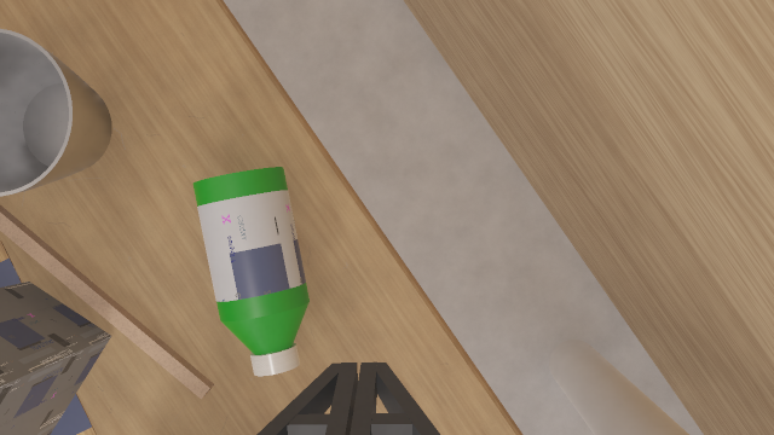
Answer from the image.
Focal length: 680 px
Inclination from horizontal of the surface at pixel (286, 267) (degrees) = 52
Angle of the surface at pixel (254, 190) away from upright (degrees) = 60
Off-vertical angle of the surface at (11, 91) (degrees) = 12
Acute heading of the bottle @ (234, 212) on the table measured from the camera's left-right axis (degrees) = 79
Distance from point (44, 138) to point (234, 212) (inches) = 6.5
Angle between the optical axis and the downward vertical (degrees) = 4
